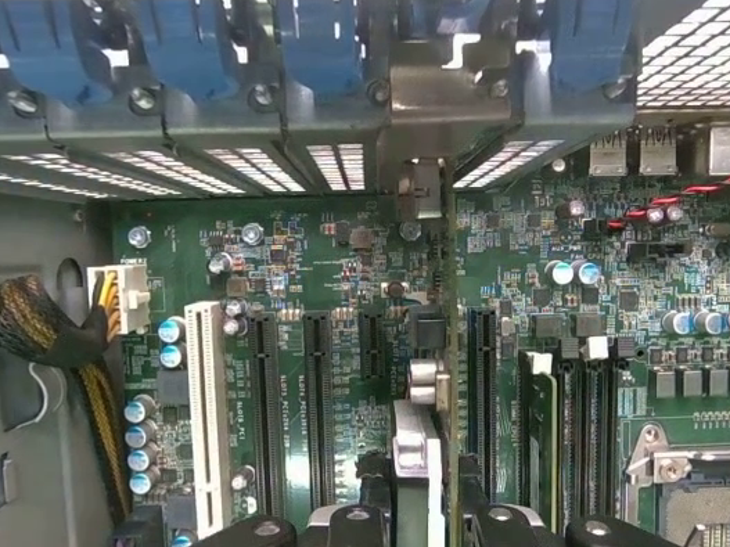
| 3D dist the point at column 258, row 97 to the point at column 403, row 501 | 93 mm |
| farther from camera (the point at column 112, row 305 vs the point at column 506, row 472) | The point at column 506, row 472 |
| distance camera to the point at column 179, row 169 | 136 mm |
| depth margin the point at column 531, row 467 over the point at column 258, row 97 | 107 mm |
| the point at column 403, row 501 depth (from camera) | 125 mm |
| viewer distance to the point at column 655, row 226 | 198 mm |
